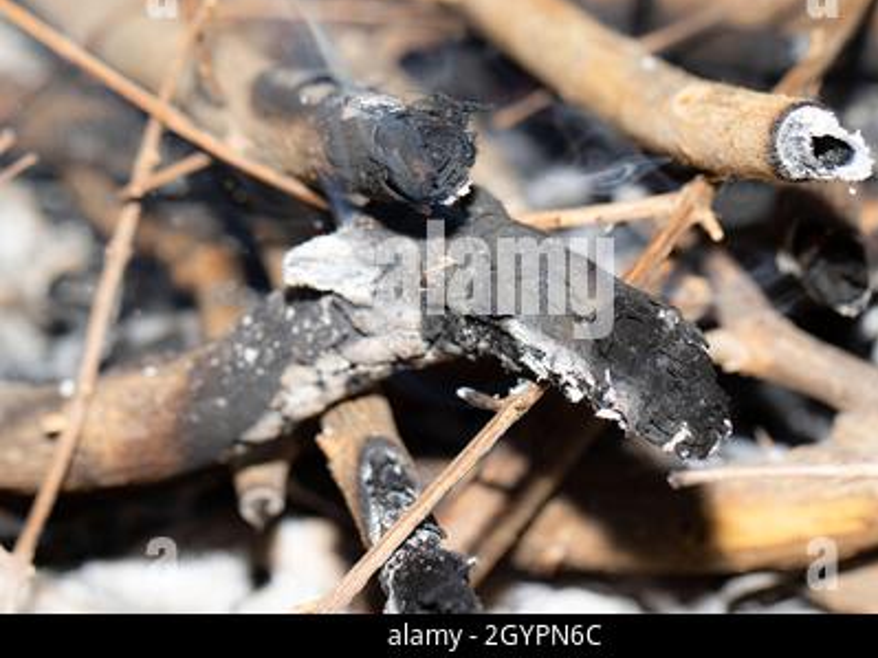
camera distance: point column 201, row 529 less than the charred branch @ column 386, row 502? Return a boolean.

false

Let me know the depth of the hollow branch end. (Unit: cm) Tell me briefly.

Approximately 43.6 centimetres.

Which is the more faraway one, the thin dry twig @ column 425, row 502 or point column 758, row 346? Tell me briefly.

Point column 758, row 346 is the farther one.

Tell me the distance from the camera to point column 366, row 295. (Unit: cm) Tell me briefly.

Close to 47.2 centimetres.

Determine whether point column 141, row 31 is located at a distance greater than 30 centimetres from the camera. Return a boolean.

true

How far is the charred branch @ column 386, row 502 away from the hollow branch end @ column 819, row 148? (Unit: cm) Tell me briefly.

Best guess: 15.0 centimetres.

